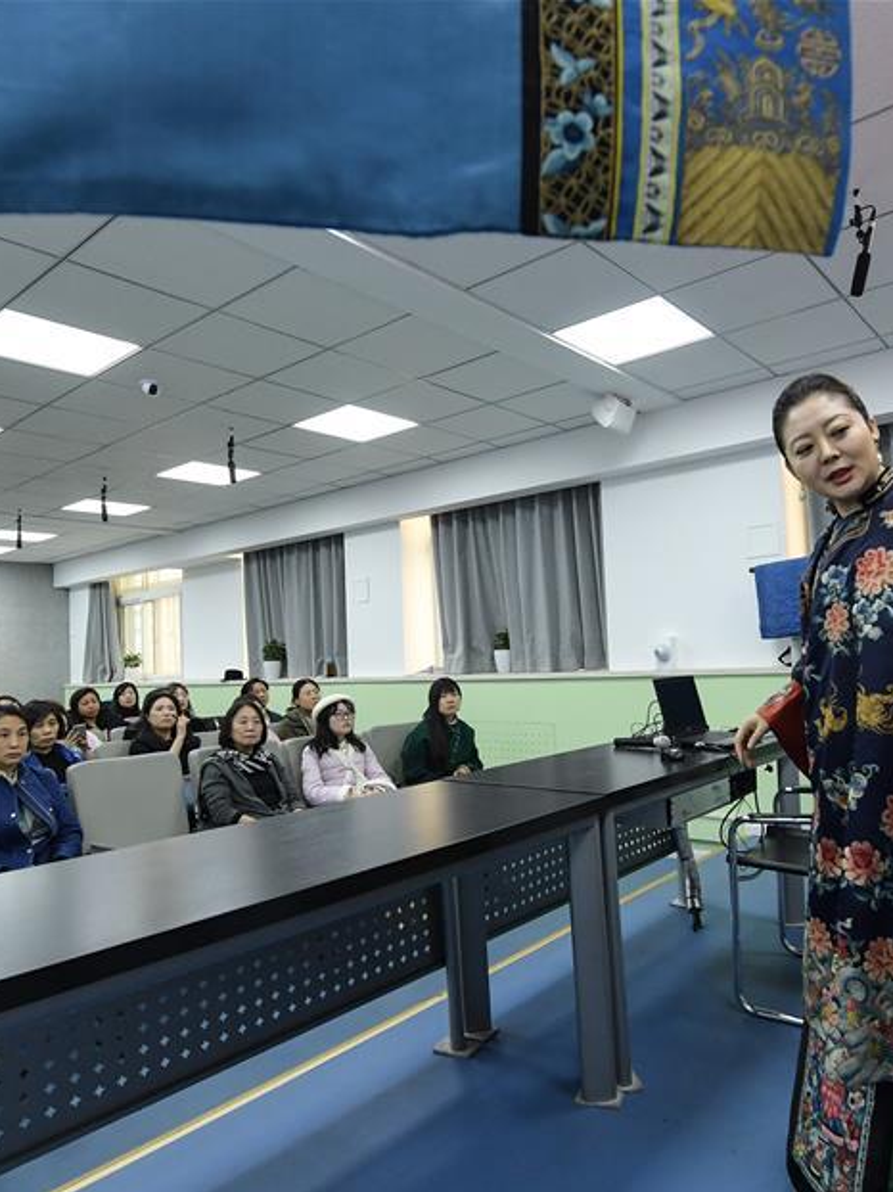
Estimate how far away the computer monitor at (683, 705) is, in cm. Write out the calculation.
Opposite edges: (674, 675), (686, 742)
Physical span ≈ 23.2 cm
Span in pixels = sqrt((686 - 674)^2 + (742 - 675)^2) = 68 px
Focal length ≈ 820 px
Distance from the camera = focal length * physical span / span in pixels = 820 * 23.2 / 68 = 279.8 cm
